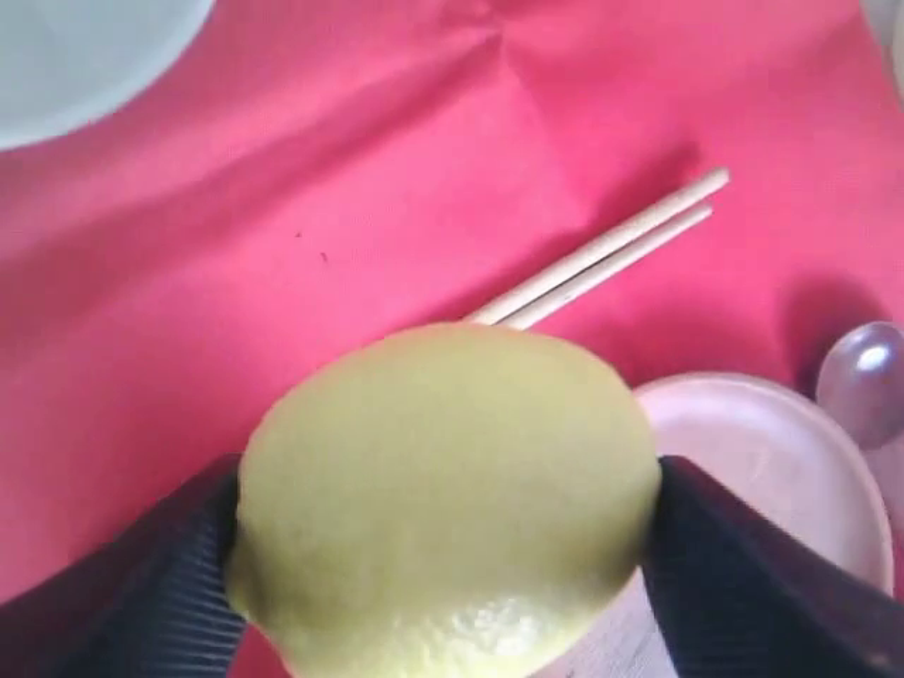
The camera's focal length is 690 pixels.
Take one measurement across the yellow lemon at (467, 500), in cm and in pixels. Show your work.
Real size ≈ 6.2 cm
Opposite edges: (238, 500), (656, 500)
Apparent size = 656 - 238 = 418 px
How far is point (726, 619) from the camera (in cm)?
8.9
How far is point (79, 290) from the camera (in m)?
0.208
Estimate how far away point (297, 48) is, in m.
0.219
